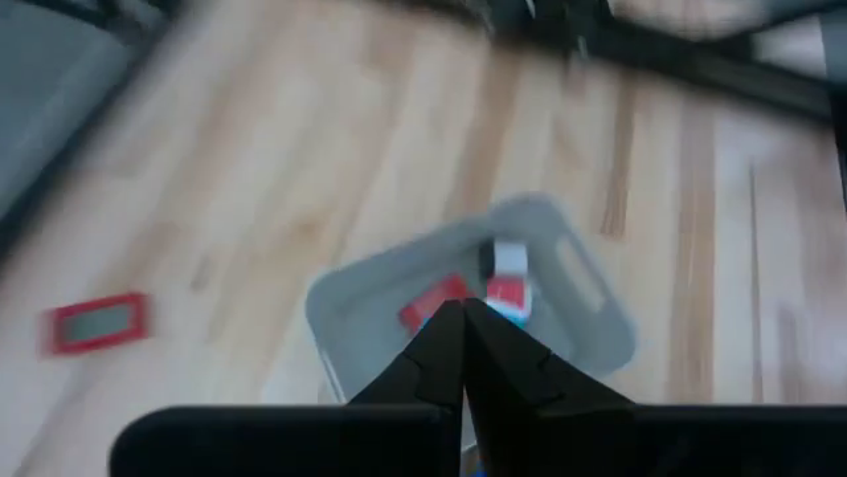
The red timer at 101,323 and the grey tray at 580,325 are 14 in apart.
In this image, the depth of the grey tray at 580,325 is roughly 14 in.
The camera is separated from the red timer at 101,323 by 12 in.
